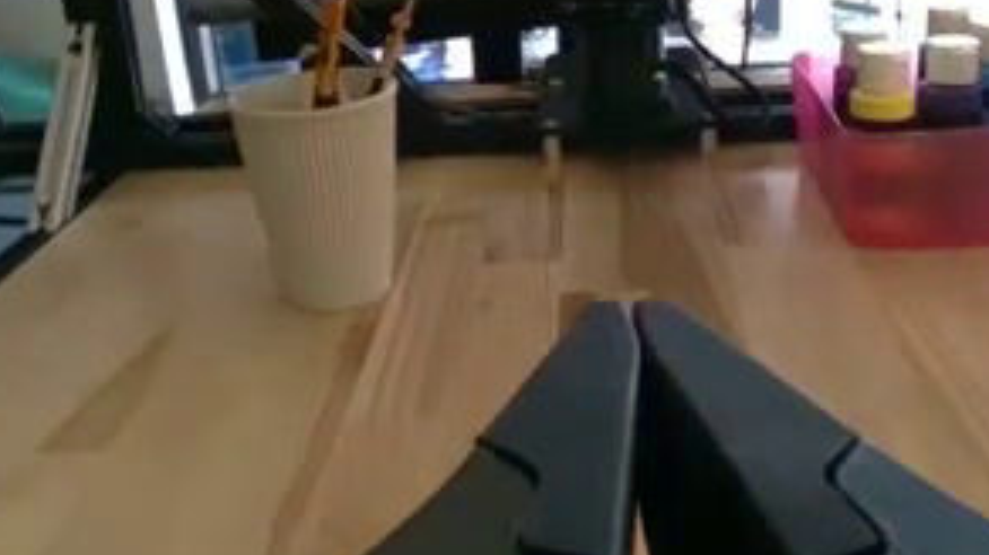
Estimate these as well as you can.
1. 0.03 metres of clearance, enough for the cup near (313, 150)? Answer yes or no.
no
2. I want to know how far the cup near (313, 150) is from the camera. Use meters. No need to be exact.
0.52
